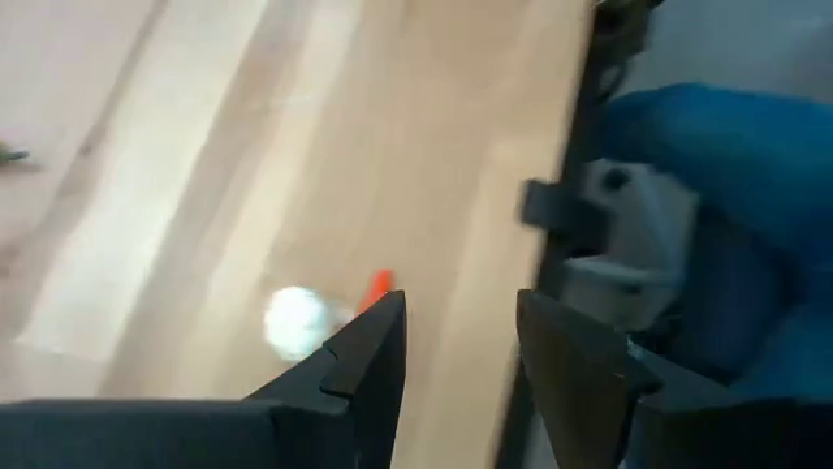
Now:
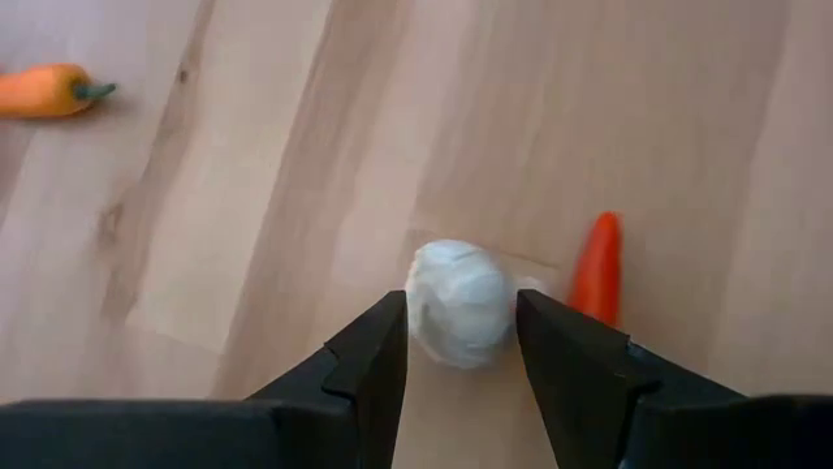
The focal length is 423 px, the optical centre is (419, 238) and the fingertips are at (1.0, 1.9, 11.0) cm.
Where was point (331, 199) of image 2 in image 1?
[204, 250]
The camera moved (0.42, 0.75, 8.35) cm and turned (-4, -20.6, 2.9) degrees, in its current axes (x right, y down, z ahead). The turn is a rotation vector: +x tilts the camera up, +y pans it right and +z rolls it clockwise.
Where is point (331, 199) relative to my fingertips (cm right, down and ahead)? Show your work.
In image 1: (204, 250)
Lens distortion: small
Corrected for the turn = (204, 250) rotated by (4, 20.6, -2.9) degrees = (372, 227)
Disparity in x = 372 - 331 = 41 px
Pixels from centre = 372 - 419 = -47 px
Depth = (focal length * move right - pixels from centre * move ahead) / disparity = (423 * 0.42 - (-47) * 8.35) / 41 = (177.66 - (-392.45)) / 41 = 570.11 / 41 = 13.9 cm
Right of the camera = (x - centre x) * depth / focal length = (331 - 419) * 13.9 / 423 = -2.9 cm
Down from the camera = (y - centre y) * depth / focal length = (199 - 238) * 13.9 / 423 = -1.3 cm
From the fingertips = (right, down, depth) - fingertips = (-2.9, -1.3, 13.9) - (1.0, 1.9, 11.0) = (-3.9, -3.2, 2.9) cm
Between the fingers? no
